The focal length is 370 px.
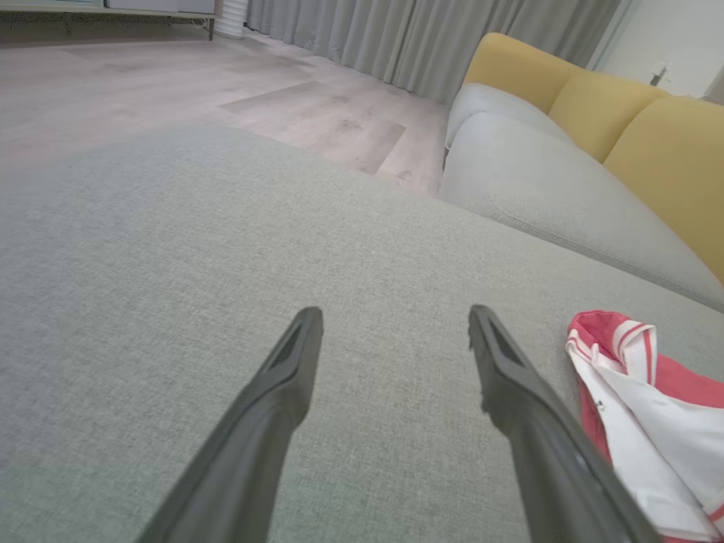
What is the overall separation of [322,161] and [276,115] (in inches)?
57.51

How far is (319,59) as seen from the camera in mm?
3286

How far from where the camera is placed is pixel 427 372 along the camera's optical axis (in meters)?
0.227

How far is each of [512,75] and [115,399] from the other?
9.549 ft

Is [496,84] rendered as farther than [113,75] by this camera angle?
Yes

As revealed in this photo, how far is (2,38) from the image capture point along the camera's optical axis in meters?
1.559

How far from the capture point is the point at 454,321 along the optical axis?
10.56 inches

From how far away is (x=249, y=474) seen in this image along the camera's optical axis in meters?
0.065

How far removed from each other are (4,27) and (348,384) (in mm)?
2426

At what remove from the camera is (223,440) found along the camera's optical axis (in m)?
0.068

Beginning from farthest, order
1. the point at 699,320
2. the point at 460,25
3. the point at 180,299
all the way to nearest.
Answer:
the point at 460,25, the point at 699,320, the point at 180,299

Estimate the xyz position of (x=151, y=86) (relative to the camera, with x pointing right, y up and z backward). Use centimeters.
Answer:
(-85.7, 75.8, -159.3)

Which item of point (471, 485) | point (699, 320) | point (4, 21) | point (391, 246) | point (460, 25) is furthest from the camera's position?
point (460, 25)

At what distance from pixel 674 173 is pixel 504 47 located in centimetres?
187.0

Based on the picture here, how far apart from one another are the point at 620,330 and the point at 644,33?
2.952 metres

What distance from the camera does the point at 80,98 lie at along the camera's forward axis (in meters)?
1.315

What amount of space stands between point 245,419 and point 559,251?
0.458m

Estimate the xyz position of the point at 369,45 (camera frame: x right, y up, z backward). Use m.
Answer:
(0.075, 2.024, -3.380)

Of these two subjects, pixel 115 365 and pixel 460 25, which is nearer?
pixel 115 365

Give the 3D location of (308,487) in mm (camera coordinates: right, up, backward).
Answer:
(-25, -100, -168)

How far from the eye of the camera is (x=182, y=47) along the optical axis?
7.385 feet

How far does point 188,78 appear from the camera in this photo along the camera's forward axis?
1.817 metres

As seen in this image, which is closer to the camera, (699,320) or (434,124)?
(699,320)
